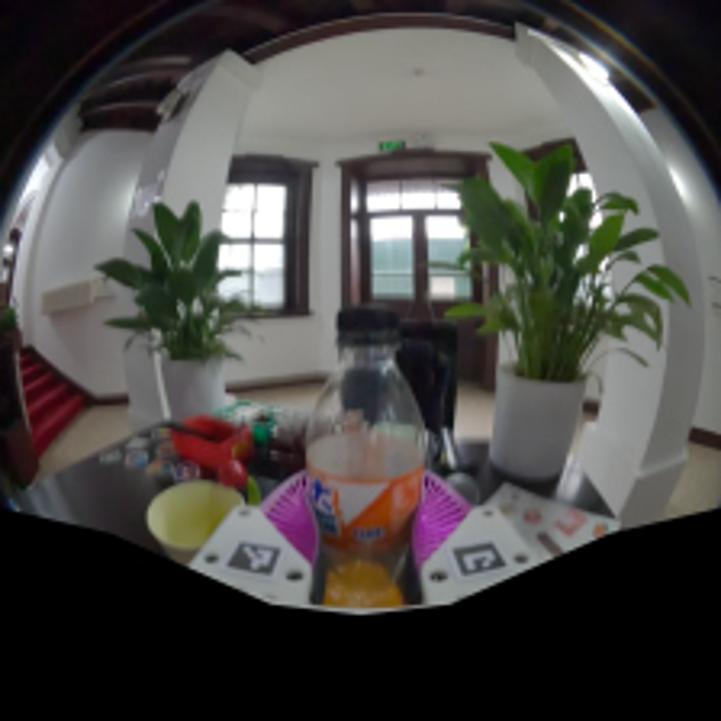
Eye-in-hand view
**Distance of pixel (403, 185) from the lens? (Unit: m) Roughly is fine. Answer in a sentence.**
I'd say 3.0 m.

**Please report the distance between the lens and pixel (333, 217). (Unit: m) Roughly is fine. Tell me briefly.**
Somewhere near 3.0 m.

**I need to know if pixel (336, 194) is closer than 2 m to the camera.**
nope

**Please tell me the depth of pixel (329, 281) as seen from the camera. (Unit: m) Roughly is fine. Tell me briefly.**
About 3.1 m from the camera.

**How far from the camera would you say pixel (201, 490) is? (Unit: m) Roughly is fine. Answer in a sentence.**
The camera is 0.2 m from pixel (201, 490).

